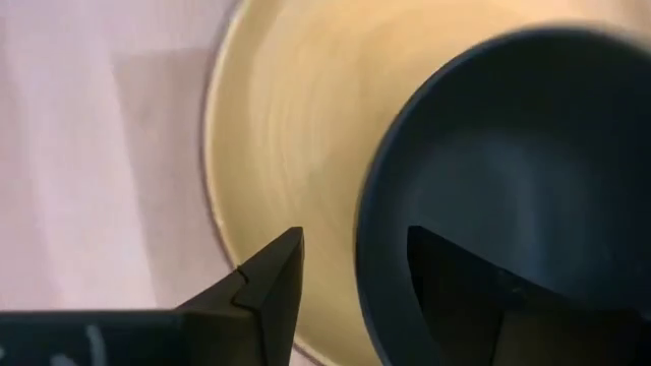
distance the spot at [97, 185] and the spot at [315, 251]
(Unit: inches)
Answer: Approximately 4.5 inches.
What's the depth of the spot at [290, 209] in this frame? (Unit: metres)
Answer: Depth: 0.162 metres.
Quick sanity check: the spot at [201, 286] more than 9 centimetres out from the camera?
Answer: Yes
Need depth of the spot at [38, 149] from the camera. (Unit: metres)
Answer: It's 0.157 metres away.
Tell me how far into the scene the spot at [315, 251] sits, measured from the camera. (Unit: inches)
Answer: Its depth is about 6.5 inches.
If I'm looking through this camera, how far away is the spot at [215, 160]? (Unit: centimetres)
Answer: I'd say 14.6 centimetres.
